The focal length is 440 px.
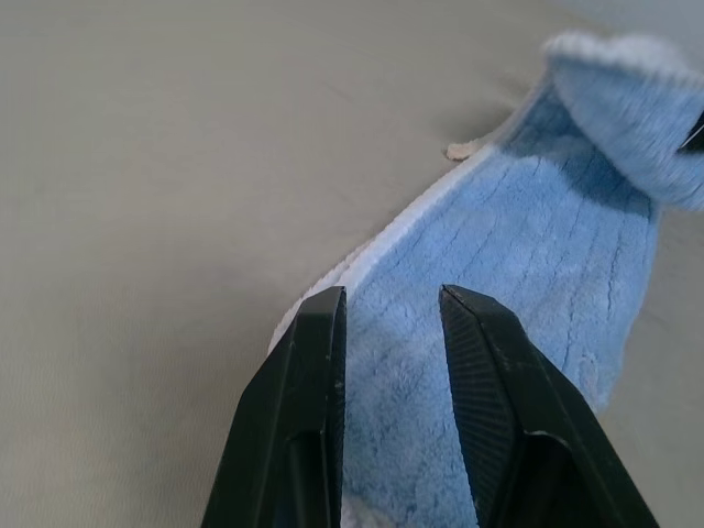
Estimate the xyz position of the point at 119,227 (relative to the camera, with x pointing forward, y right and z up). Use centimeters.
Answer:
(17.9, -9.7, 1.6)

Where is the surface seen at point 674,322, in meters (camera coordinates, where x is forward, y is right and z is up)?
(0.209, 0.157, -0.028)

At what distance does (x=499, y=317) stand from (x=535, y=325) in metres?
0.090

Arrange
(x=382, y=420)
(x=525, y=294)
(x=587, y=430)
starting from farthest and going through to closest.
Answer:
(x=525, y=294) → (x=382, y=420) → (x=587, y=430)

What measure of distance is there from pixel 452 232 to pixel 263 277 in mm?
80

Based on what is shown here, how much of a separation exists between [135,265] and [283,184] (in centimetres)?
8.2

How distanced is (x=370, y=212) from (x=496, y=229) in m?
0.062

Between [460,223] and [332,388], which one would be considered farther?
[460,223]

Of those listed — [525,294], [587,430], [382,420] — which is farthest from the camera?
[525,294]

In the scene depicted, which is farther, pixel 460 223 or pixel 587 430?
pixel 460 223

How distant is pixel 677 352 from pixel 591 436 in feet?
0.587

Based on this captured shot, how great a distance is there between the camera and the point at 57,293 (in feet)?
0.504

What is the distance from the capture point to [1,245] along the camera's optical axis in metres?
0.161

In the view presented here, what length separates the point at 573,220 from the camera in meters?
0.201

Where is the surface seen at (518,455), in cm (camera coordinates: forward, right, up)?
(6.0, 2.3, -2.6)

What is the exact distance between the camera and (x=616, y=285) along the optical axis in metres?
0.185

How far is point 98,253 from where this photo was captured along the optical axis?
0.168 m

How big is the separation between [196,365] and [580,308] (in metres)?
0.146

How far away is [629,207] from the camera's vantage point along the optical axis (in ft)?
0.702

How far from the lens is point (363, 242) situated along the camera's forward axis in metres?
0.201

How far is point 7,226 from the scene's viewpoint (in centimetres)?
16.8

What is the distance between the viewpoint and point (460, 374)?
0.084 metres

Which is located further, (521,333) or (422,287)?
(422,287)
